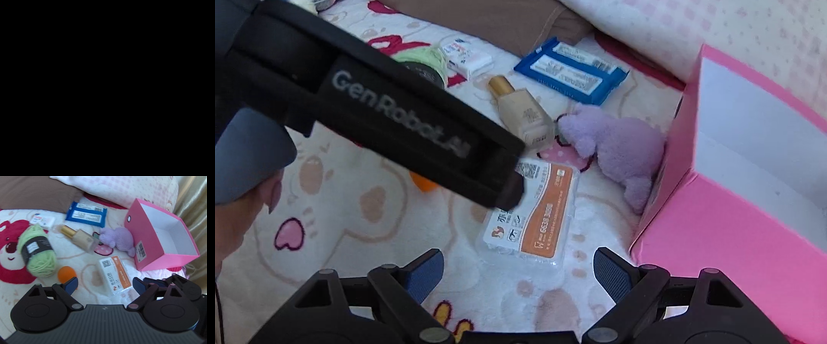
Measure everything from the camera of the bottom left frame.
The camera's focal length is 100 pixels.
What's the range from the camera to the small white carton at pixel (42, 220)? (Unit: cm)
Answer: 23.0
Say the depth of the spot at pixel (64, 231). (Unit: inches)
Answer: 9.5
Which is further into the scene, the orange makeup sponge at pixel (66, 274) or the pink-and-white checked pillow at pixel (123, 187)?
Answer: pink-and-white checked pillow
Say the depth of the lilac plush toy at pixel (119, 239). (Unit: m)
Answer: 0.253
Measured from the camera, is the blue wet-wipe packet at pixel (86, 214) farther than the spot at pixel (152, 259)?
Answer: Yes
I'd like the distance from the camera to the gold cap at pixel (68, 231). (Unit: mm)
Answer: 241
